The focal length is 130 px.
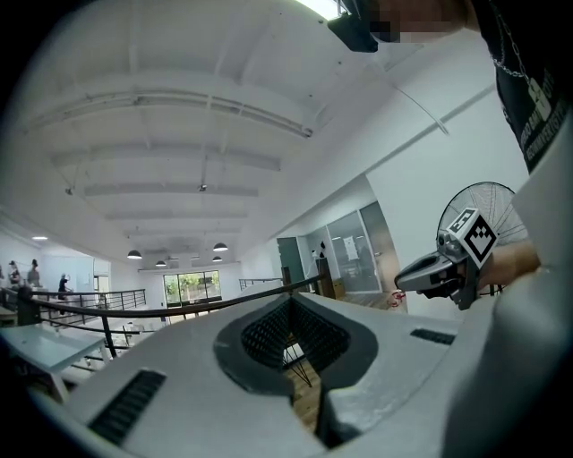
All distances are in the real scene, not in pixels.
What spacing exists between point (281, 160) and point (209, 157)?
1.70m

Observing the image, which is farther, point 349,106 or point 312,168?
point 312,168

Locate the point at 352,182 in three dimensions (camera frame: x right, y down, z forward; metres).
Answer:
(0.920, -0.656, 1.794)

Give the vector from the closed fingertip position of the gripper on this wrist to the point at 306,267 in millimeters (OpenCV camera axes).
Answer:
(735, 1571, 5198)

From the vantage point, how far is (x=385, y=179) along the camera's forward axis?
139.0 cm

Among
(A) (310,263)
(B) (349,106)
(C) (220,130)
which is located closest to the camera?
(B) (349,106)

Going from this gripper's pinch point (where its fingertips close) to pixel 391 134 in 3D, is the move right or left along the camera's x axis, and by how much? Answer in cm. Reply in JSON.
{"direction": "right", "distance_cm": 121.4}

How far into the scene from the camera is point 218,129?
2.03 m

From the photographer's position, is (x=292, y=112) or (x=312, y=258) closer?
(x=292, y=112)

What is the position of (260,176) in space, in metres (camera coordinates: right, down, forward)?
(-0.777, -1.465, 3.721)

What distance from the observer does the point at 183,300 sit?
5.02 metres

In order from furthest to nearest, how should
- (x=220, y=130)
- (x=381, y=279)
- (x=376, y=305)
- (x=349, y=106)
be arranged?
(x=381, y=279) → (x=376, y=305) → (x=220, y=130) → (x=349, y=106)

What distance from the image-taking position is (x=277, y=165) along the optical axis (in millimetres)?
3253

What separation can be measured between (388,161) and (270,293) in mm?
2233

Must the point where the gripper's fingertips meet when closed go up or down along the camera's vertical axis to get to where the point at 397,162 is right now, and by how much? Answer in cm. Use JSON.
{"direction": "up", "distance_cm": 81.5}

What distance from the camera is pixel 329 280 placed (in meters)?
2.29

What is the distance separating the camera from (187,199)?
3756 mm

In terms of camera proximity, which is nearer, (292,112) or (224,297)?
(292,112)

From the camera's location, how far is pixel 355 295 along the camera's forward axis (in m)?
3.58

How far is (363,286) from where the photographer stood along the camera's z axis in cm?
361.8

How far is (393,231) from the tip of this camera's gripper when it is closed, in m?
1.73

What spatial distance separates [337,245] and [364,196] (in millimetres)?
1907

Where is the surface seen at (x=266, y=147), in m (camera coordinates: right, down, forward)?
(-0.477, -1.771, 2.711)

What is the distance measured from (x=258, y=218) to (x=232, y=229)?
2.60 metres

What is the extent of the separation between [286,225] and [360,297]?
114.35 inches

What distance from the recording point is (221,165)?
2.98m

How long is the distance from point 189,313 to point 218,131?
289.3cm
